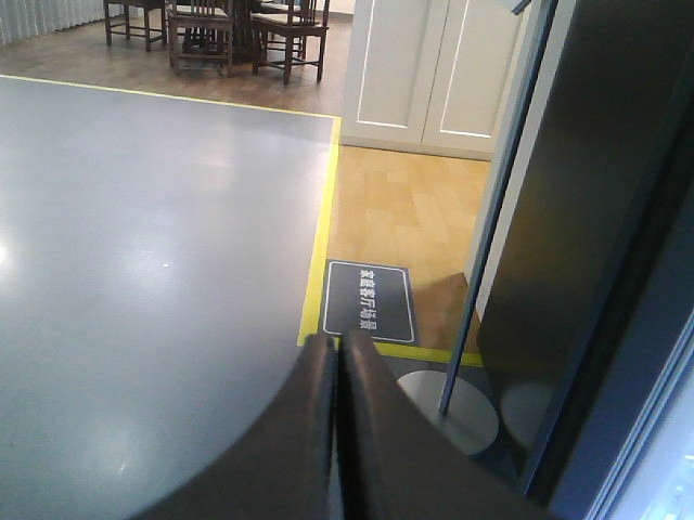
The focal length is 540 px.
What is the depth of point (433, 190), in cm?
268.2
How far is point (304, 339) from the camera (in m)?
1.550
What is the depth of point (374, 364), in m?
0.100
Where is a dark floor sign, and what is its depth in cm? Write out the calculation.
Pixel: (367, 297)
Edge pixels: (323, 296), (414, 307)
Size in the image = √((414 − 323)² + (307 − 296)²) = 92 px
Physical size ≈ 29.8 cm
Depth = focal length × physical size ÷ size in the image = 540 × 29.8 ÷ 92 = 174.9 cm
